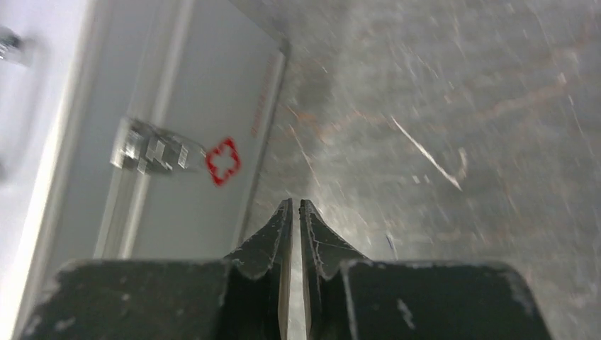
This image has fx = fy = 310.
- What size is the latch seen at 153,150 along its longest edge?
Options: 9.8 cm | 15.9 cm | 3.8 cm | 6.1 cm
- 6.1 cm
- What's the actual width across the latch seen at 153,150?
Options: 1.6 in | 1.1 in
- 1.1 in
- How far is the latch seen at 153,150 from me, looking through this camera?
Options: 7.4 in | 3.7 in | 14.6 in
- 7.4 in
